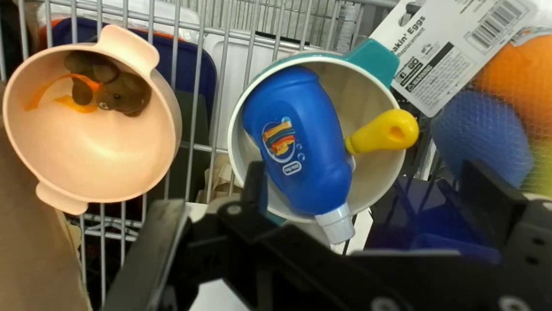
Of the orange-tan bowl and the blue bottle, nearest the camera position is the blue bottle.
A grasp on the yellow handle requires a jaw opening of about 1 inch.
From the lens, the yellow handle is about 9 inches away.
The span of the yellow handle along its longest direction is 2 inches.
